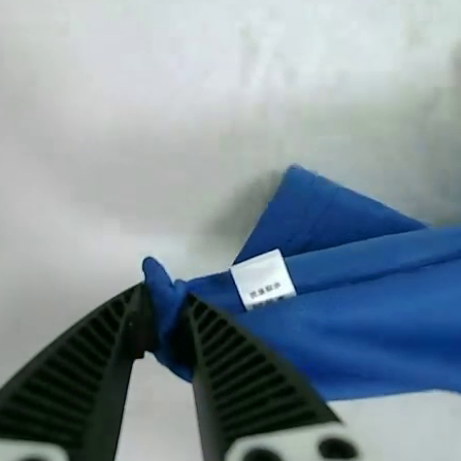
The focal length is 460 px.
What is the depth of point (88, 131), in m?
0.20
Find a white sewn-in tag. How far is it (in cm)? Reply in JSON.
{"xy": [263, 280], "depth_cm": 14.8}
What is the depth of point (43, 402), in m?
0.09
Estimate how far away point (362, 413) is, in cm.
21.7
